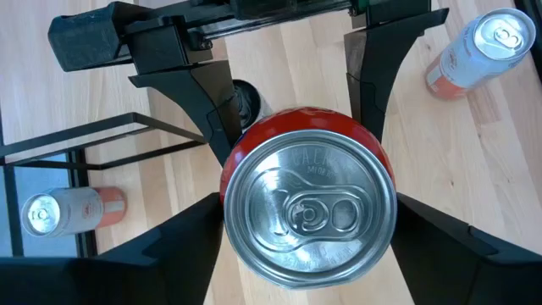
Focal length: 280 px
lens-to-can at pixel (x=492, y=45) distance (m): 0.275
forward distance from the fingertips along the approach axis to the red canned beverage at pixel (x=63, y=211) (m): 0.201
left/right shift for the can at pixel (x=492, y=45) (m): right by 0.211
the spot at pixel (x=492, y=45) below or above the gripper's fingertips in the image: above
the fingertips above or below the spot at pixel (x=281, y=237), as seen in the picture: above
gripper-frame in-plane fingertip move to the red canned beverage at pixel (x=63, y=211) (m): left by 0.277, down by 0.128
